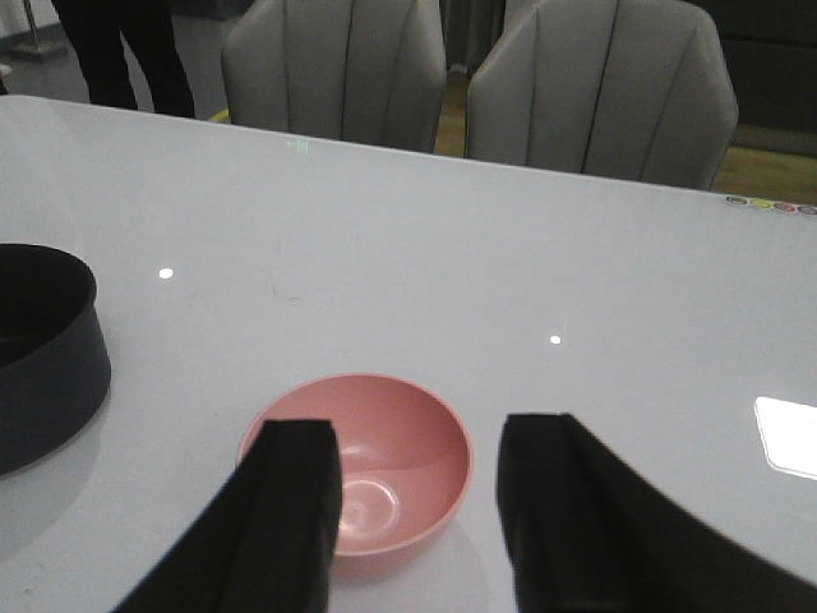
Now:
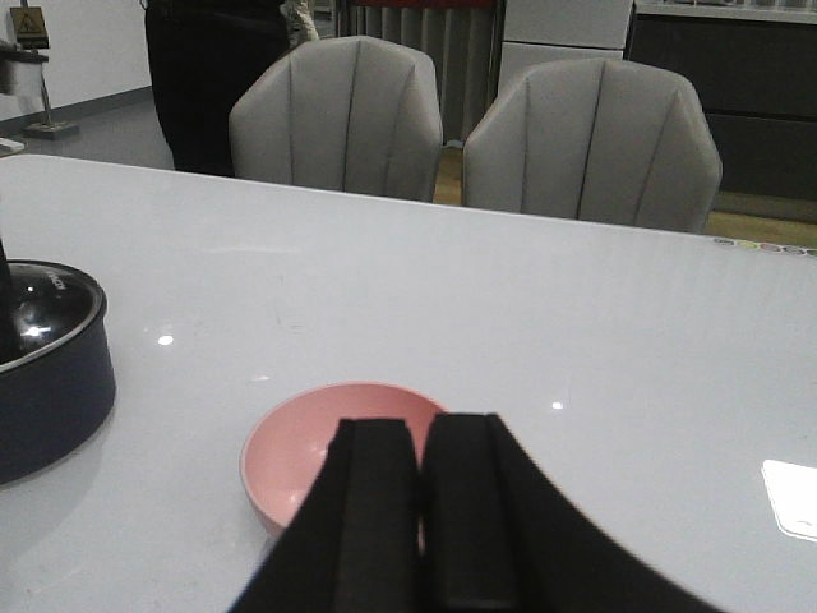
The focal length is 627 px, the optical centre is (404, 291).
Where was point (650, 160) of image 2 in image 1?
[664, 102]
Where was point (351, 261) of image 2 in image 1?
[350, 221]
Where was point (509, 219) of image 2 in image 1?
[515, 172]
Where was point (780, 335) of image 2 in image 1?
[791, 307]
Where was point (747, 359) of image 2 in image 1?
[756, 335]
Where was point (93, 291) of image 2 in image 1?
[81, 274]
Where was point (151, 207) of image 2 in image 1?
[141, 157]
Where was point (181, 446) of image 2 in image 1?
[179, 433]
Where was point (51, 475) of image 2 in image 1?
[48, 466]
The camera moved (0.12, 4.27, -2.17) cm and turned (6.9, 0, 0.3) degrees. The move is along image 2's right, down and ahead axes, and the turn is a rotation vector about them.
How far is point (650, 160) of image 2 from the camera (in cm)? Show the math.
Same point in image 1: (664, 102)
Lens distortion: small
Corrected for the turn = (664, 102) rotated by (-6.9, 0, -0.3) degrees = (656, 181)
Disparity in y = 181 - 160 = 21 px
Pixels from centre = 181 - 291 = -110 px
Depth = (focal length × move down - pixels from centre × move ahead) / disparity = (627 × 4.27 - (-110) × (-2.17)) / 21 = (2677.29 - 238.7) / 21 = 2438.59 / 21 = 116.1 cm
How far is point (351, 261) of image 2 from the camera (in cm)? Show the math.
Same point in image 1: (350, 221)
Lens distortion: small
Corrected for the turn = (350, 221) rotated by (-6.9, 0, -0.3) degrees = (350, 297)
Disparity in y = 297 - 261 = 36 px
Pixels from centre = 297 - 291 = 6 px
Depth = (focal length × move down - pixels from centre × move ahead) / disparity = (627 × 4.27 - 6 × (-2.17)) / 36 = (2677.29 - (-13.02)) / 36 = 2690.31 / 36 = 74.7 cm
